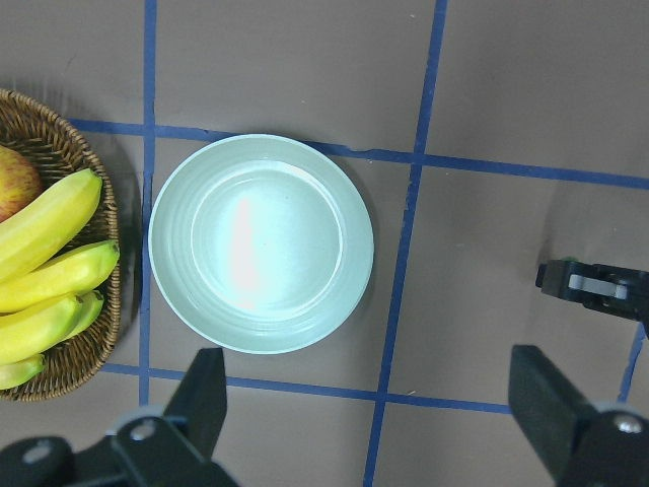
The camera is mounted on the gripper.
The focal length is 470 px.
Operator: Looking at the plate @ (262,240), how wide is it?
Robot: About 197 millimeters.
